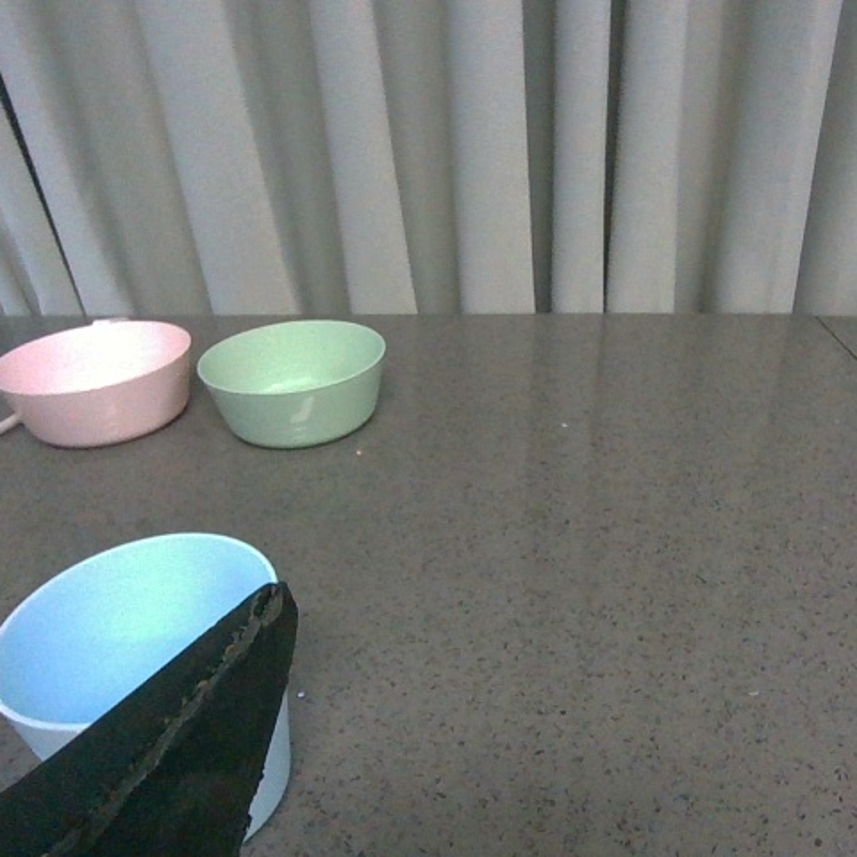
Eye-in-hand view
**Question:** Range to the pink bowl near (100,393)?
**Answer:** About 422 mm.

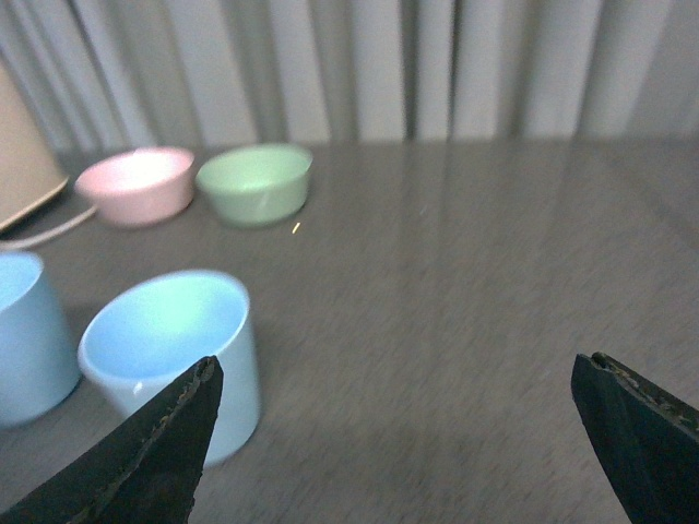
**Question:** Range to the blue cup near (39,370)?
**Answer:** About 266 mm.

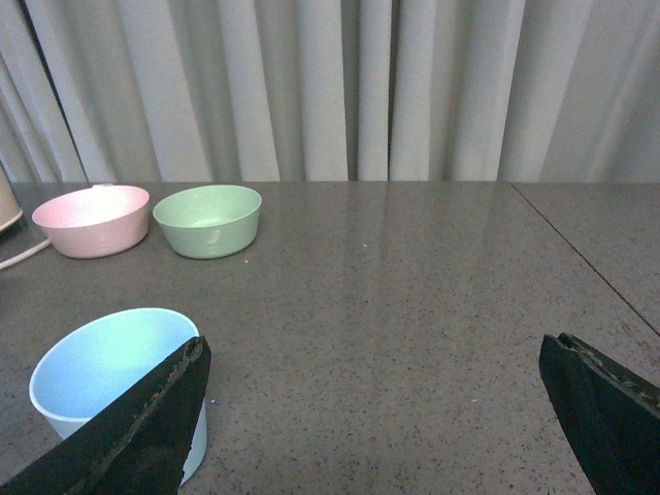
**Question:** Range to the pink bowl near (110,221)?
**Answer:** About 427 mm.

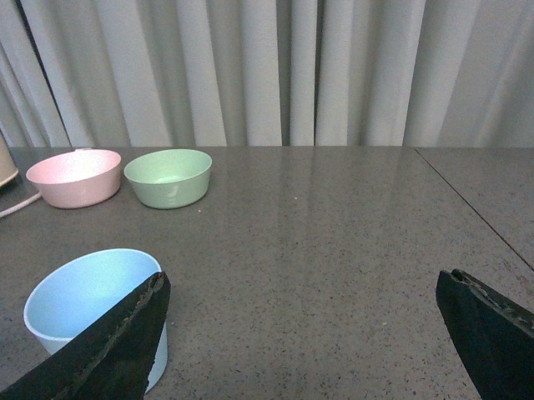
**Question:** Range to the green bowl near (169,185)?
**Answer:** About 413 mm.

